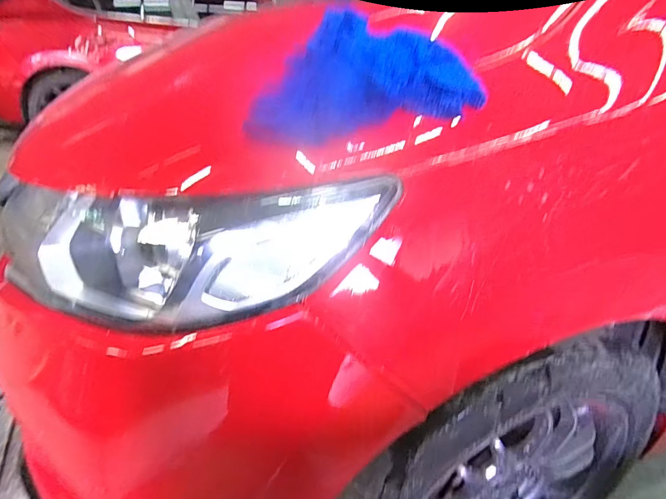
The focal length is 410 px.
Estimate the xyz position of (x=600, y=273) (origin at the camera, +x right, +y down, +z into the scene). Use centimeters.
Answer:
(28.1, 2.5, 43.1)

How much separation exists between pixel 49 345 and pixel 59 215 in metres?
0.22

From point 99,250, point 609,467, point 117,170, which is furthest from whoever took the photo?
point 117,170

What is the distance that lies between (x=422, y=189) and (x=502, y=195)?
0.08m

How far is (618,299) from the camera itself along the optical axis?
46.4 centimetres

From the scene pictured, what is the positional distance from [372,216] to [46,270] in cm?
42.9

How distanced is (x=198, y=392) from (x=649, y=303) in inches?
23.55

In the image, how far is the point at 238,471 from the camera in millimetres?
618

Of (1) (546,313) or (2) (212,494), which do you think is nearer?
(1) (546,313)

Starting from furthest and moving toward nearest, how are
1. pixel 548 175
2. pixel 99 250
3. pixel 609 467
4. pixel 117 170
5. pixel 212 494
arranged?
pixel 117 170, pixel 609 467, pixel 212 494, pixel 99 250, pixel 548 175

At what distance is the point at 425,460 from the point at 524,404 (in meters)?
0.14

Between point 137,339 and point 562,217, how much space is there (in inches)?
19.41

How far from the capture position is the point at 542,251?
0.40 meters

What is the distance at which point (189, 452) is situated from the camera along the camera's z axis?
591 millimetres

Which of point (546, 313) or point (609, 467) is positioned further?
point (609, 467)

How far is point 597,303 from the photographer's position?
450 mm

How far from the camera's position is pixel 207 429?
59.2cm

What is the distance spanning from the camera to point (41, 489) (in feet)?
2.35

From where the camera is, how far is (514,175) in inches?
15.48

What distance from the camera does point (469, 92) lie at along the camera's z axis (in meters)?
0.39

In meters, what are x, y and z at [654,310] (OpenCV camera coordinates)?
(0.406, 0.077, 0.517)

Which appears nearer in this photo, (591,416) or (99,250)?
(99,250)

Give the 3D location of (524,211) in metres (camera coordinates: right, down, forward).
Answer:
(0.182, -0.036, 0.393)
